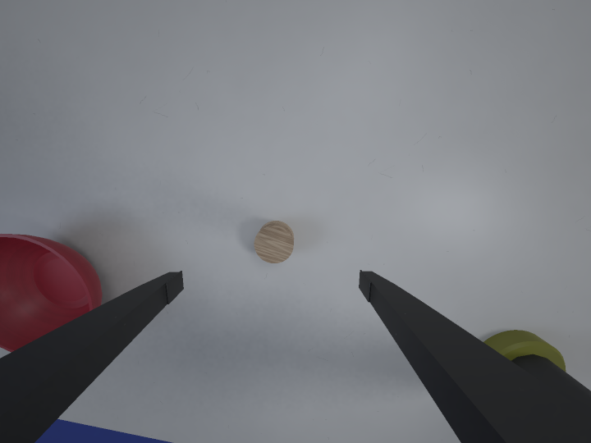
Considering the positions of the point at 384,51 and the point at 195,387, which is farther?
the point at 195,387

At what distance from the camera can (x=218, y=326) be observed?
9.96 inches

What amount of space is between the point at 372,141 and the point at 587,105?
0.194 meters

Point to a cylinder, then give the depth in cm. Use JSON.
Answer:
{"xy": [274, 242], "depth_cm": 20.6}

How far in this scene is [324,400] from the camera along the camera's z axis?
0.900ft

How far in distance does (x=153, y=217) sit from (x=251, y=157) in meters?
0.120

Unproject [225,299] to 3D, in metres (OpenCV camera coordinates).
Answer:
(-0.078, 0.088, 0.245)

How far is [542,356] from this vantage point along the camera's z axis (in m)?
0.233

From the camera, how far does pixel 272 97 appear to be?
0.655ft

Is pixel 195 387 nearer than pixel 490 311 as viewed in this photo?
No

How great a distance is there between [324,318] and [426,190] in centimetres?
17.4

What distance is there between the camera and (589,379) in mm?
263

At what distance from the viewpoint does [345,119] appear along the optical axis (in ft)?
0.667

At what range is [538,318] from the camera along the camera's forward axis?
24.6cm

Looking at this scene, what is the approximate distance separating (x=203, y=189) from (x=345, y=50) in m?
0.181

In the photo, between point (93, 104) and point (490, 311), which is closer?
point (93, 104)

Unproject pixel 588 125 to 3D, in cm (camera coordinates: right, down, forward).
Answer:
(26.9, -8.9, 20.2)

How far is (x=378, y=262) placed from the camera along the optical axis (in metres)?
0.233

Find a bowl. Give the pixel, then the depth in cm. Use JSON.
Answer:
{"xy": [42, 288], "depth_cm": 24.0}
